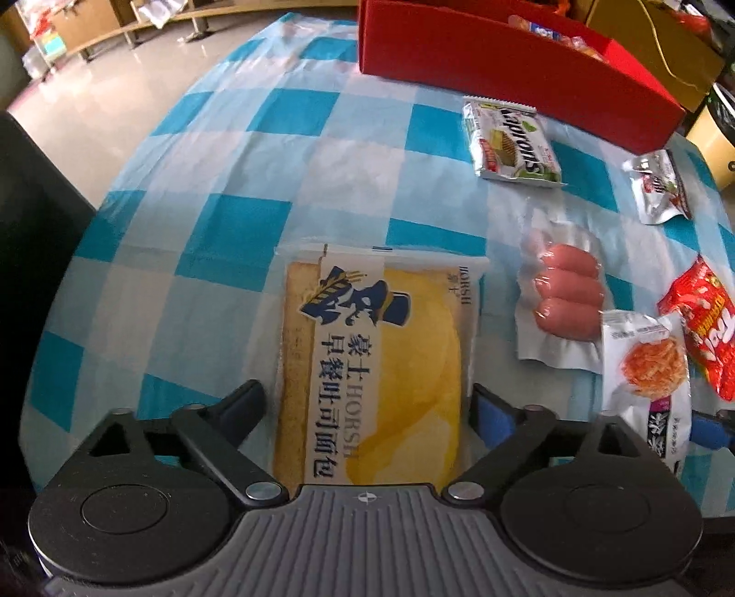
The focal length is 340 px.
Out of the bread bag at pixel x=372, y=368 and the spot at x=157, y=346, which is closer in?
The bread bag at pixel x=372, y=368
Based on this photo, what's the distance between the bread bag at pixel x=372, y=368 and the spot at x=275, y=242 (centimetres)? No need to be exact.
9cm
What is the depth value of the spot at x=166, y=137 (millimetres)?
207mm
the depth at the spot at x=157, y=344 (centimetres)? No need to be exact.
16cm
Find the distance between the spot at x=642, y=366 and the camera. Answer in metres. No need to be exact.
0.13m
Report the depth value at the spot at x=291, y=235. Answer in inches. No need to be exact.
7in
